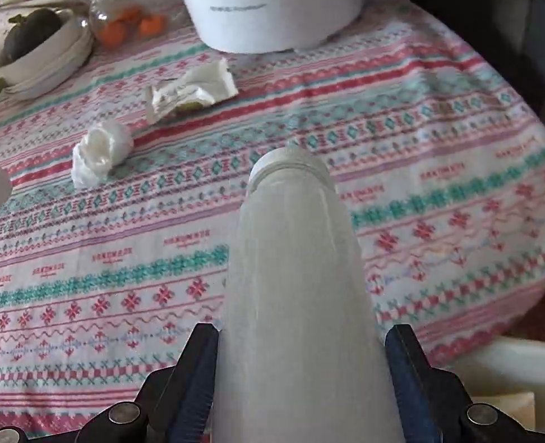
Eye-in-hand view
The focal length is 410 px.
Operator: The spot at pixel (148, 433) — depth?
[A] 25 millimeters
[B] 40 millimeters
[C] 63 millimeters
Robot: C
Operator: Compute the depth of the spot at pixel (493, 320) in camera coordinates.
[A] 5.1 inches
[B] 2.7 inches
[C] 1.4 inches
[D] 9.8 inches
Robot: D
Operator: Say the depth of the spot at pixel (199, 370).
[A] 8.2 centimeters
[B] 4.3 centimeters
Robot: A
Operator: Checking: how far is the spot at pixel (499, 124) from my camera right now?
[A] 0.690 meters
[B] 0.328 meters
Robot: B
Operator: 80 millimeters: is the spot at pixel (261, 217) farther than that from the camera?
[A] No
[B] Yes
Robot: B
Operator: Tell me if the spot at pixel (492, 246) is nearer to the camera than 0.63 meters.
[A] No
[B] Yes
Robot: B
